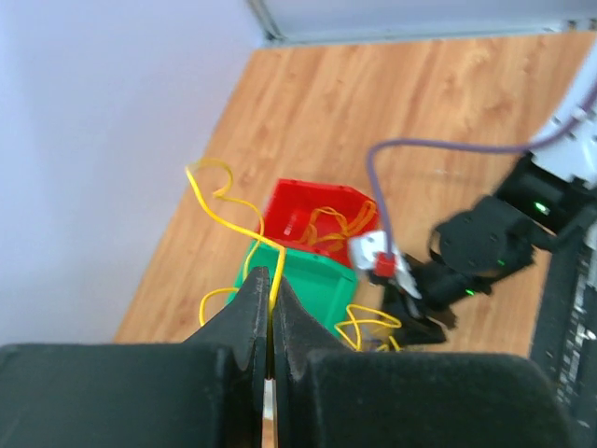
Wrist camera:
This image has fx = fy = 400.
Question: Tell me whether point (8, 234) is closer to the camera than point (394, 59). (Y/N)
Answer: Y

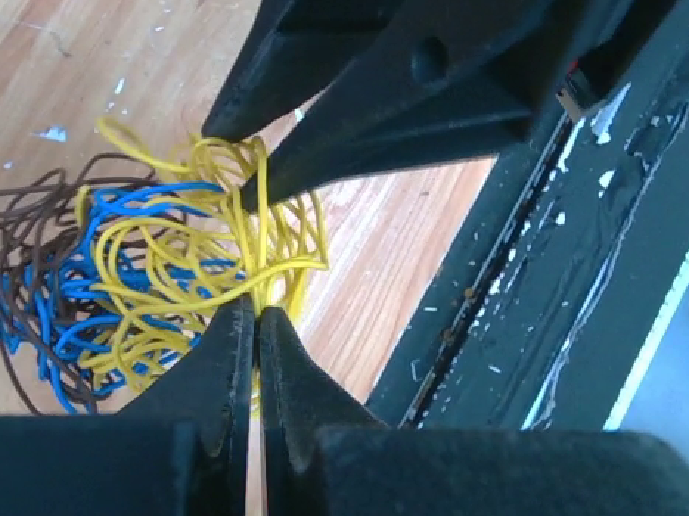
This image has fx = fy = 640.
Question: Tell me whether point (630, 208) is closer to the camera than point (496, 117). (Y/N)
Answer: N

